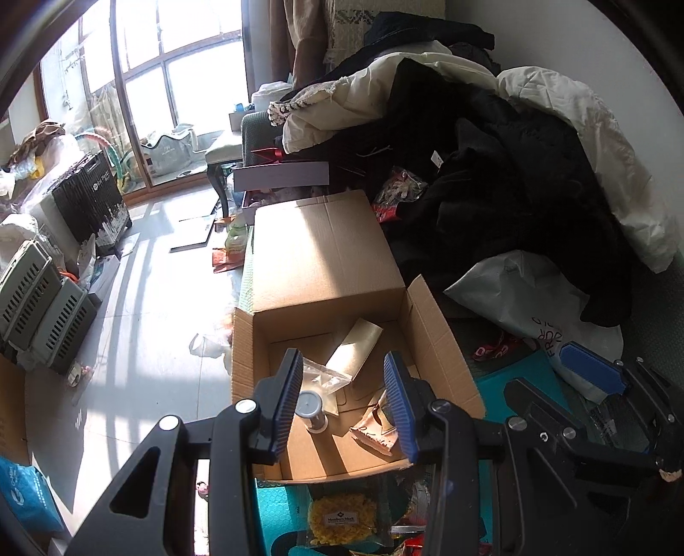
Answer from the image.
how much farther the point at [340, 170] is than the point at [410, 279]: 156 millimeters
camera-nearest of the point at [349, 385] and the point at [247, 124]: The point at [349, 385]
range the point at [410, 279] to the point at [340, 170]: 324 millimeters
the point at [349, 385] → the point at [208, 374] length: 645 millimeters
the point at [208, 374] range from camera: 789 millimeters
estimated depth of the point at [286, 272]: 400 millimeters
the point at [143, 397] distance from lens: 701 millimeters
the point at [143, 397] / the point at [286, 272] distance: 826 millimeters
